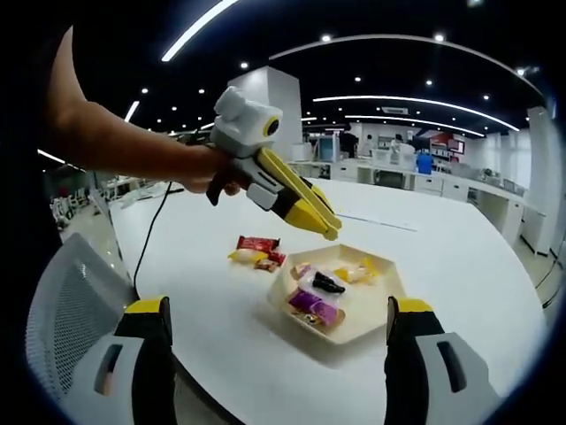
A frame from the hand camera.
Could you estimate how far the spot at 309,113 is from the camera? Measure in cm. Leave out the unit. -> 565.6
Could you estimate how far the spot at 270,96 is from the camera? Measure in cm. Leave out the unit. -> 265.3
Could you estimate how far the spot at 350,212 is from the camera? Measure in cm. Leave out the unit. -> 62.6
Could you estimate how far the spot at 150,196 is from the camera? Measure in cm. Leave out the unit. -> 109.6
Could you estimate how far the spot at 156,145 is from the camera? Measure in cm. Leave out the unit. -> 19.5
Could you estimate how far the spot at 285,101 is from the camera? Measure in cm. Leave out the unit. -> 293.4
